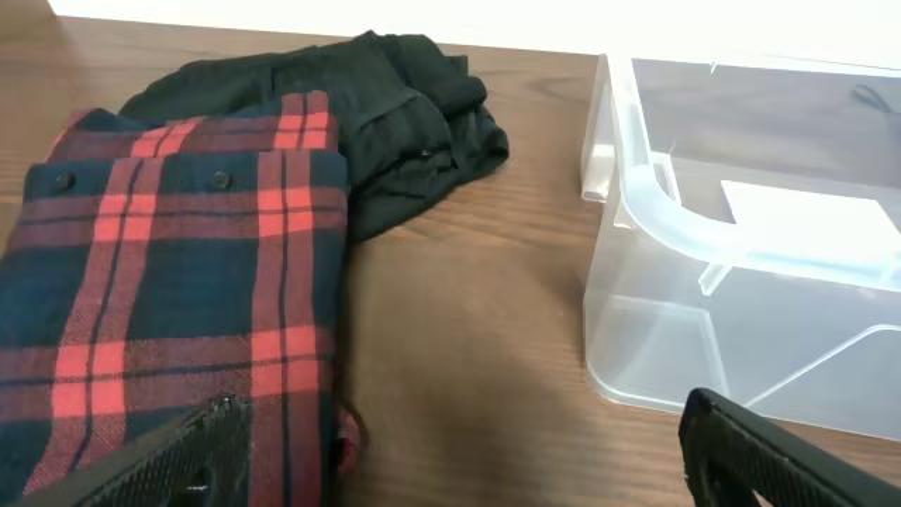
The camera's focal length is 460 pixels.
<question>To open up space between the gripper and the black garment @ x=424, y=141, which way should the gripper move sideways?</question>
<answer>right</answer>
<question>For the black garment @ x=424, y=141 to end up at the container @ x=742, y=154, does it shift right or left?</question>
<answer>right</answer>
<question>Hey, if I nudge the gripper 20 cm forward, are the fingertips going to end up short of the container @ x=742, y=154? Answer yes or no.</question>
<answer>yes</answer>
